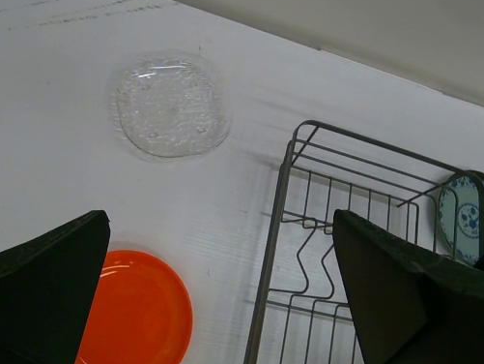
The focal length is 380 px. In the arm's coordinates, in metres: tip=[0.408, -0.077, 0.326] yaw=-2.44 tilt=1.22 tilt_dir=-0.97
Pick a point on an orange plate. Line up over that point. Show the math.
Orange plate: at (134, 345)
Where the gripper would land: (156, 272)
Offset right in the image ≈ -0.018 m
Offset up in the image ≈ -0.076 m
Image right, in the arm's axes = (cos(yaw), sin(yaw)) = (cos(-2.44), sin(-2.44)) = (-0.764, -0.645)
Image up, in the arm's axes = (-sin(yaw), cos(yaw)) = (0.645, -0.764)
Move = offset right × image right + offset up × image up = -0.018 × (-0.764, -0.645) + (-0.076) × (0.645, -0.764) = (-0.035, 0.070) m
New position = tip + move = (0.408, -0.077) + (-0.035, 0.070) = (0.373, -0.007) m
Distance to move = √((-0.035)² + 0.070²) = 0.078 m
Lined up before the move (within 0.02 m)? 0.078 ≥ 0.02, so no
